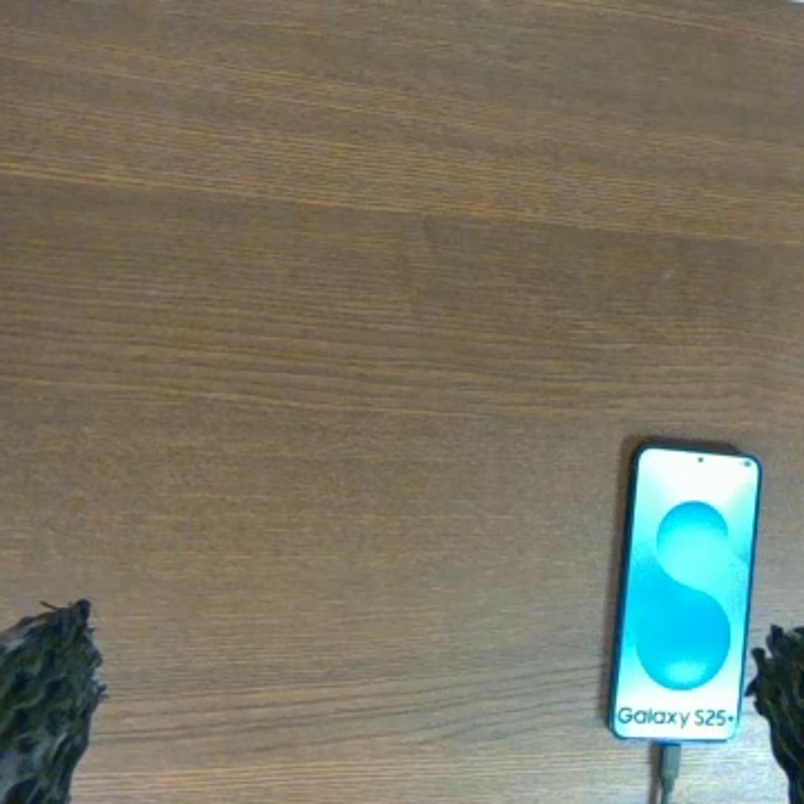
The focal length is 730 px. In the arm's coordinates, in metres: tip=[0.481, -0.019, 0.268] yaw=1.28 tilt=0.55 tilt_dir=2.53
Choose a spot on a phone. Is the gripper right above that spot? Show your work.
Phone: at (693, 505)
Where the gripper would land: (334, 504)
Offset right in the picture ~ 0.193 m
Offset up in the picture ~ -0.001 m
Picture right, in the arm's axes = (cos(yaw), sin(yaw)) = (cos(1.28), sin(1.28)) = (0.287, 0.958)
Picture up, in the arm's axes = (-sin(yaw), cos(yaw)) = (-0.958, 0.287)
Move = offset right * picture right + offset up * picture up = 0.193 * (0.287, 0.958) + (-0.001) * (-0.958, 0.287) = (0.056, 0.185) m
New position = tip + move = (0.481, -0.019) + (0.056, 0.185) = (0.537, 0.166) m
Length of the move = sqrt(0.056**2 + 0.185**2) = 0.193 m
Lined up (within 0.02 m)? 0.193 >= 0.02, so no
